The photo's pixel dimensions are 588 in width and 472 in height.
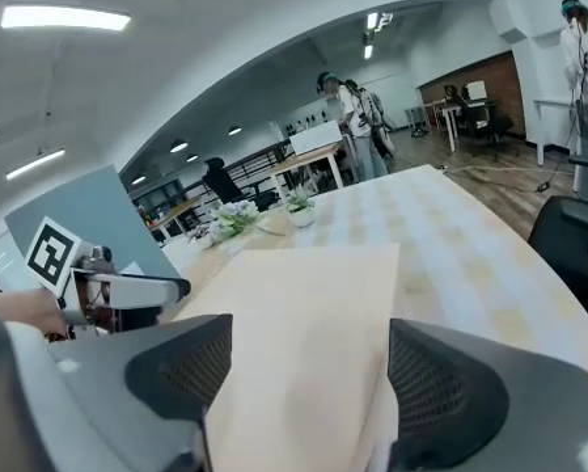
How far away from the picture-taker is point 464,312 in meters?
0.143

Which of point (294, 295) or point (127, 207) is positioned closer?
point (294, 295)

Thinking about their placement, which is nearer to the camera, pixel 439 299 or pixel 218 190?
pixel 439 299

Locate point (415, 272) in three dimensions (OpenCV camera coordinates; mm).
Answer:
(147, 46, 214)

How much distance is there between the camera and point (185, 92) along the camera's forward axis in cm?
232.4

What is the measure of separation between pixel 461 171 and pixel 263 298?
270.3 centimetres

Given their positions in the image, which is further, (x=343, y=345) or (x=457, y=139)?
(x=457, y=139)

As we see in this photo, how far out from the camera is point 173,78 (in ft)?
7.302

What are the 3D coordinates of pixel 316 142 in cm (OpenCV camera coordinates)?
(24.9, -108.6, 213.7)

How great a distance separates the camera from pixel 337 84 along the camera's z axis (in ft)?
5.963

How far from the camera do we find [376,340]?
0.116 m

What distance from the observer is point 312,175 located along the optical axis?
10.397 feet

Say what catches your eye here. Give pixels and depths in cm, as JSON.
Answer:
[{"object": "box", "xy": [307, 310], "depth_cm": 16.2}]

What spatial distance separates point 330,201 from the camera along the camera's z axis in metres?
0.524

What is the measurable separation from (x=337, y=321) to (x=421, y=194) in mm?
351

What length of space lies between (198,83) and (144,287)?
10.544 ft

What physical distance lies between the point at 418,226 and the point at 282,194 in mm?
2075

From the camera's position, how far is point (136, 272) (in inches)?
13.79
